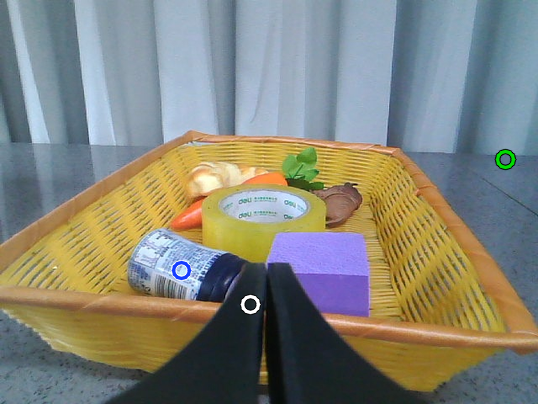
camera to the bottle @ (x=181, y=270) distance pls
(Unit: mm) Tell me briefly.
Roughly 272 millimeters.

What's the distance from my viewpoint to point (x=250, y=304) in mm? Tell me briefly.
89 millimeters.

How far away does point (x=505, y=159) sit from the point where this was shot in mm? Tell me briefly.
698 millimeters or so.

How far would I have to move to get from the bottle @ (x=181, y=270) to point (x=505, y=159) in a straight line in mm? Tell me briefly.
approx 632 millimeters

